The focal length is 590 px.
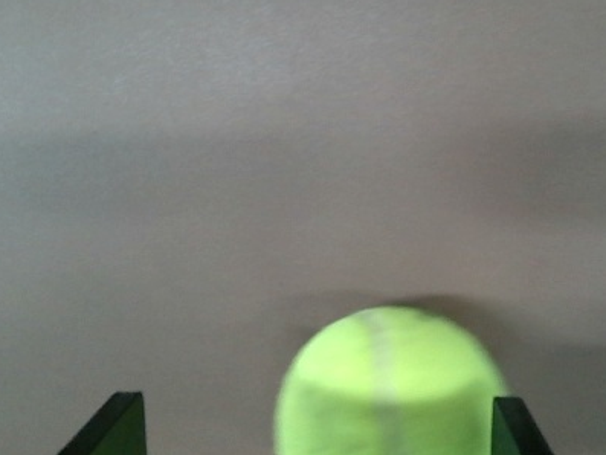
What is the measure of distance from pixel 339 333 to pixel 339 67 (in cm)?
8.3

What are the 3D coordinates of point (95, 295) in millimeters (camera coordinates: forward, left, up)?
(235, 78, -26)

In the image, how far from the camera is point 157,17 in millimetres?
202

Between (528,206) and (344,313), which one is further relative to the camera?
(344,313)

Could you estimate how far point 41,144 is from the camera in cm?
22.9

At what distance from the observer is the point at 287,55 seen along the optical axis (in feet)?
0.623

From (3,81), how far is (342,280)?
0.147 metres

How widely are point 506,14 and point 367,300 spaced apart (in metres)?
0.100

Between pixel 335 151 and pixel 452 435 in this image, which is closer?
pixel 452 435

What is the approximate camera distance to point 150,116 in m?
0.211

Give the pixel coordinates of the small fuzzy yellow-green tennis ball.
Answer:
[390, 443]

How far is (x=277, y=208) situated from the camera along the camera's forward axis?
7.98 inches

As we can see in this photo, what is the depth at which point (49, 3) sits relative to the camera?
0.215 meters

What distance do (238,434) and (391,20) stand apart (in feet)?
0.517

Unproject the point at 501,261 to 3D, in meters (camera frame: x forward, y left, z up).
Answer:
(0.181, -0.062, -0.011)

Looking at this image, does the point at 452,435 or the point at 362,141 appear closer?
the point at 452,435

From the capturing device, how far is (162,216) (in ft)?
0.715

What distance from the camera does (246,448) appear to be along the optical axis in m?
0.227
